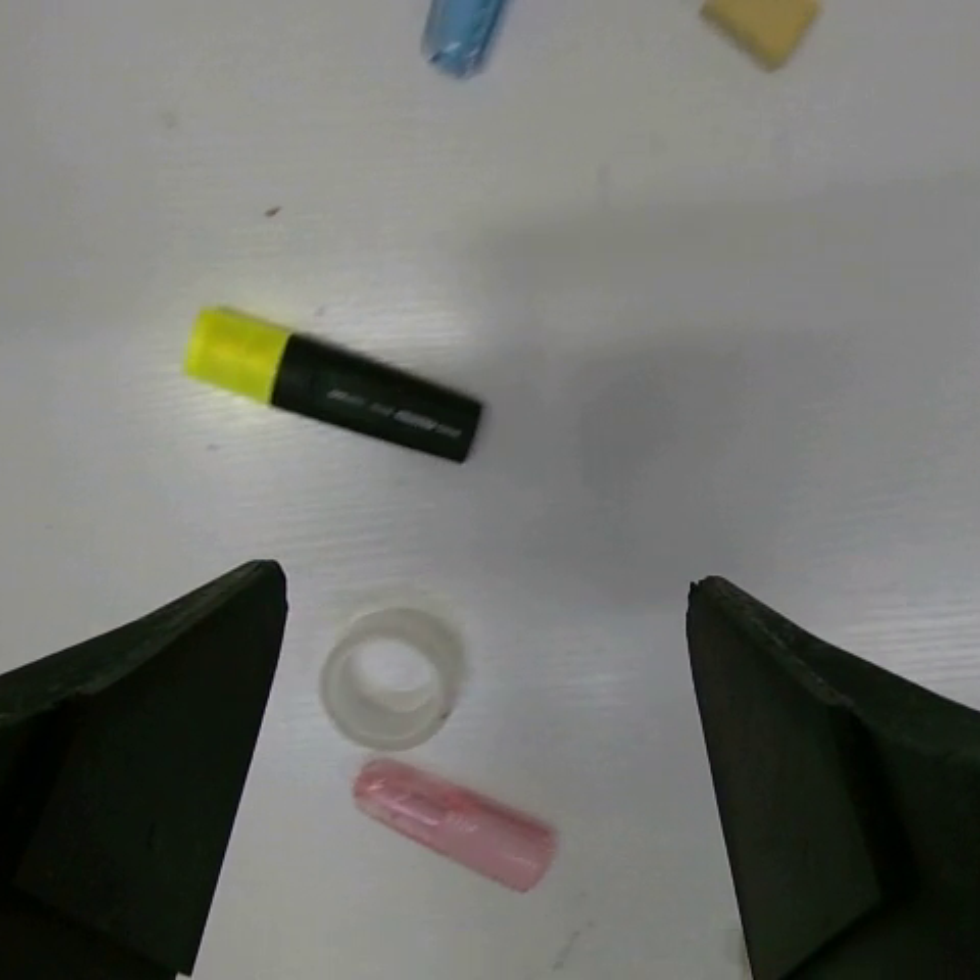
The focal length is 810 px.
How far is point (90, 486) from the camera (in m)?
0.302
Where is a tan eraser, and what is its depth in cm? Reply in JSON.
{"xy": [770, 29], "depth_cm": 26.4}
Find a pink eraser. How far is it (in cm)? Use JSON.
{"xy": [499, 842], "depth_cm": 32.5}
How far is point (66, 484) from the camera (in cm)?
30.2
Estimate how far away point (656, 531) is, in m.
0.309
